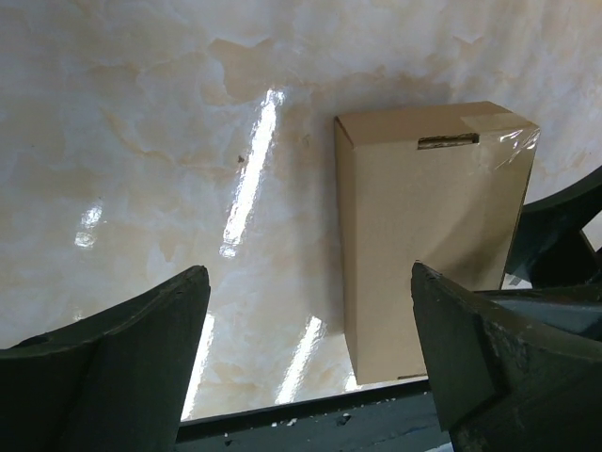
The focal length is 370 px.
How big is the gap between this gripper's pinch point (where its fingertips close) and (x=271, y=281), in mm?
101

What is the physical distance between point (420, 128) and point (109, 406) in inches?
6.71

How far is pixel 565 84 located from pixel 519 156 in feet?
0.580

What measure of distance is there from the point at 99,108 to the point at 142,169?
0.032 meters

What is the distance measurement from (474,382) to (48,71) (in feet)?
0.603

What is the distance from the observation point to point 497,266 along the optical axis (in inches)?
8.66

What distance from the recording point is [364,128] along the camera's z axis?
19.1 centimetres

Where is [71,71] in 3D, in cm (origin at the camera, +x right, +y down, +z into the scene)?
(-9.5, -6.3, 14.8)

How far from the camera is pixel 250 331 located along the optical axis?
10.16 inches

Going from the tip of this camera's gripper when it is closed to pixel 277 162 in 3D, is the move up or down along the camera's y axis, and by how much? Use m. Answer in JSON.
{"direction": "up", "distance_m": 0.055}

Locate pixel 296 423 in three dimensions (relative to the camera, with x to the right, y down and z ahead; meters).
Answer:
(-0.008, 0.179, 0.332)

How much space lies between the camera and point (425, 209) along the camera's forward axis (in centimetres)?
19.3

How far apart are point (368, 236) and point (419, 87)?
0.349ft

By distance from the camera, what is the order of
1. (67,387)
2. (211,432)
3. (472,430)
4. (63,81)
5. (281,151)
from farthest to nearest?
(211,432) > (281,151) > (63,81) > (472,430) > (67,387)

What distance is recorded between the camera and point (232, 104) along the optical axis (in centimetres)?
18.3

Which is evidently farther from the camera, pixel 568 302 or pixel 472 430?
pixel 568 302

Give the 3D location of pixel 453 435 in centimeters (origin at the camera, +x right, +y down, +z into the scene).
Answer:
(4.3, 6.0, 10.5)

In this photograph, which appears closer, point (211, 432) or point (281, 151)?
point (281, 151)

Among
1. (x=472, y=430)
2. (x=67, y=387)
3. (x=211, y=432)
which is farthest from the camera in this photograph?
(x=211, y=432)

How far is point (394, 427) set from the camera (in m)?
0.424

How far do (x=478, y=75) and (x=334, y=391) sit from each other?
0.287 m

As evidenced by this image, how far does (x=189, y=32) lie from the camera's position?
0.527ft

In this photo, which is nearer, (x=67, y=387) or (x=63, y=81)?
(x=67, y=387)

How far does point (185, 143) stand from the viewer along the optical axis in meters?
0.181

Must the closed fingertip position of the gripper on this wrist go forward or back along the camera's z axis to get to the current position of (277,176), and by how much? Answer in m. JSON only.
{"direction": "forward", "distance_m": 0.064}

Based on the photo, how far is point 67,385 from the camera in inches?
2.50

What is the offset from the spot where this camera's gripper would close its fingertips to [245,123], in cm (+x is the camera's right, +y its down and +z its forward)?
(-3.2, -7.2, 4.1)
